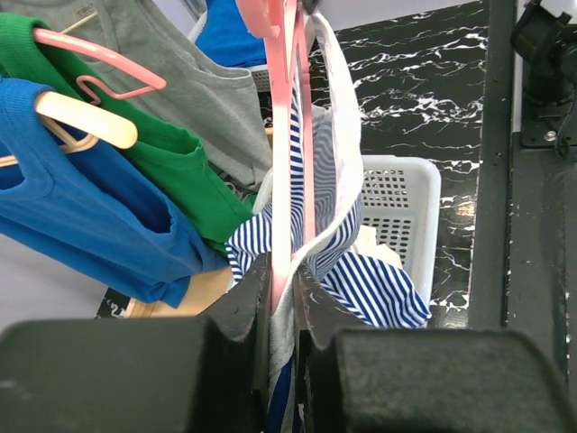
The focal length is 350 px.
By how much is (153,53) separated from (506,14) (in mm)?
626

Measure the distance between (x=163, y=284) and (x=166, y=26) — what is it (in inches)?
16.36

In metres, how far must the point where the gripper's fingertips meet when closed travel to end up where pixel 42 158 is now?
0.269

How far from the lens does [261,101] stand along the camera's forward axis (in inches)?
32.02

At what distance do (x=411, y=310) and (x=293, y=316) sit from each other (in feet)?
1.002

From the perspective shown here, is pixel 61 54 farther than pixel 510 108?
No

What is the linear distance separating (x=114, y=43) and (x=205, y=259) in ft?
1.045

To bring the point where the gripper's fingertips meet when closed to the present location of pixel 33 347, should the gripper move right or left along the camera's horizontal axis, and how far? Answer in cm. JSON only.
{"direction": "left", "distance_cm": 2.2}

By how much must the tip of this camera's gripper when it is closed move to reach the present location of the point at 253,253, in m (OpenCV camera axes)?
(-0.047, 0.026, 0.331)

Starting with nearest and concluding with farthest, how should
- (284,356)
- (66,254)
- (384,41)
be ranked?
(284,356)
(66,254)
(384,41)

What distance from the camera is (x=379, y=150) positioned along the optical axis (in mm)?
624

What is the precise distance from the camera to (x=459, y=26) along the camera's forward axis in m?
0.669

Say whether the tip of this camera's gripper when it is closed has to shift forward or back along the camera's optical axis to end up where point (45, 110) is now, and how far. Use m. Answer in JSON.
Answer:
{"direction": "forward", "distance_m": 0.113}

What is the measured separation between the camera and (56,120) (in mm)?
286

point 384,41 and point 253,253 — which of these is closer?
point 253,253

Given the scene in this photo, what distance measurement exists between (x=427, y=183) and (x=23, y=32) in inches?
16.99

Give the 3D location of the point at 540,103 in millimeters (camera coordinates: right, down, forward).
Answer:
(374, -174, 518)

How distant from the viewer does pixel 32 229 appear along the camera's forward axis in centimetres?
44.9

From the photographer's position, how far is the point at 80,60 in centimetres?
29.3

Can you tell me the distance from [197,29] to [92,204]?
2.373ft

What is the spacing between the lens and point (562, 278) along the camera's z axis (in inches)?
16.82

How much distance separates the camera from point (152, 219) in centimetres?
41.7

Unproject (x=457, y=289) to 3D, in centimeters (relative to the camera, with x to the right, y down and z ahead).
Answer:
(22.9, 9.4, 47.6)

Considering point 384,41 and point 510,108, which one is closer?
point 510,108

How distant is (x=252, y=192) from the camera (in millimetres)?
659

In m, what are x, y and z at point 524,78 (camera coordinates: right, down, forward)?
(0.372, -0.224, 0.552)

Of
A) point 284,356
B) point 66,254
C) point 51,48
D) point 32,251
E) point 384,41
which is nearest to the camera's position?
point 284,356
